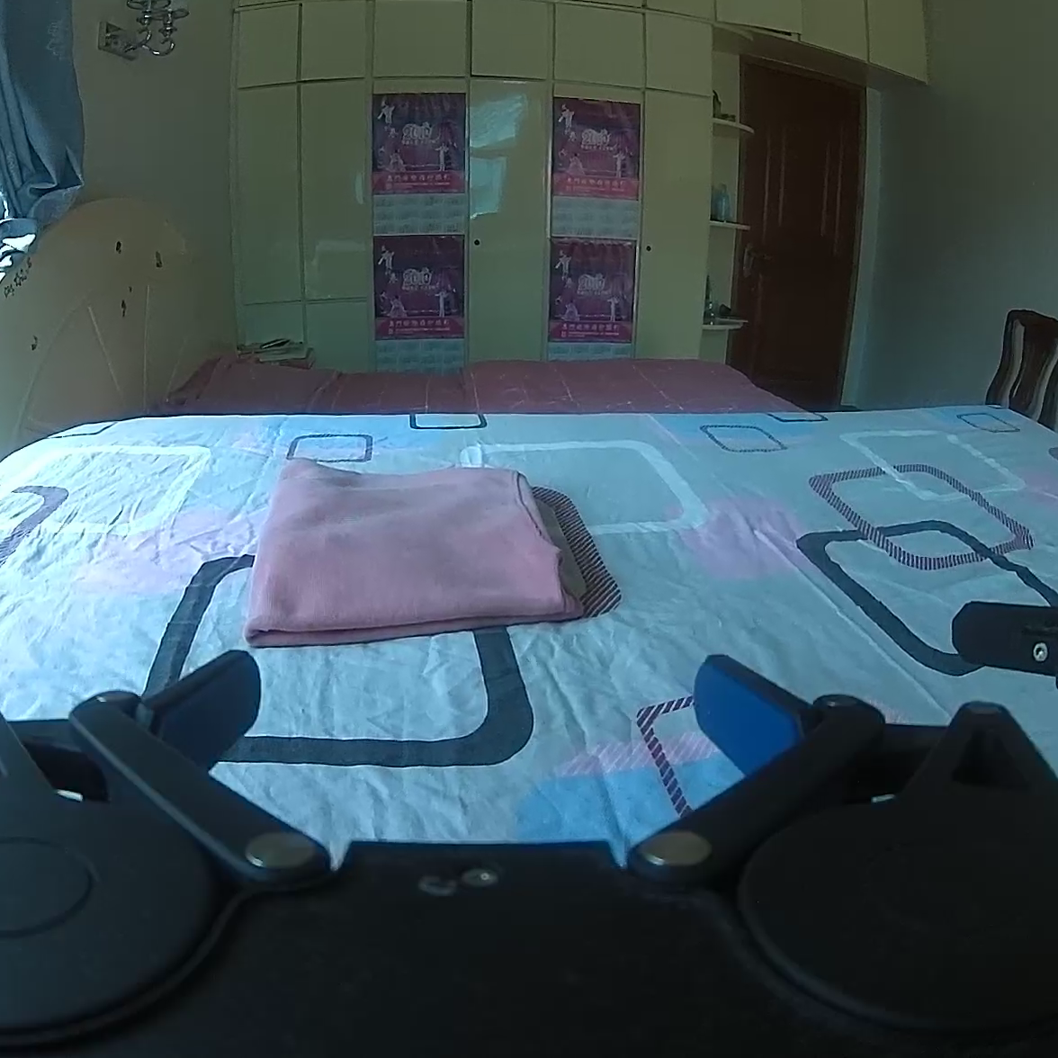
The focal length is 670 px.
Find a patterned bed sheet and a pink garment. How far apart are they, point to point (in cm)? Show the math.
Patterned bed sheet: at (813, 548), depth ≈ 56.8 cm
Pink garment: at (359, 556), depth ≈ 49.2 cm
Gap in the image plane ≈ 39.8 cm
Depth gap = 56.8 - 49.2 = 7.6 cm
Distance = sqrt(gap in the image plane^2 + depth gap^2) = sqrt(39.8^2 + 7.6^2) = 40.5 cm
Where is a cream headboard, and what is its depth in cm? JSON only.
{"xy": [109, 317], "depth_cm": 144.4}
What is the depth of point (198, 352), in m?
2.16
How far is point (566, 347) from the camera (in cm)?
289.8
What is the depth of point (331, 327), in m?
2.79
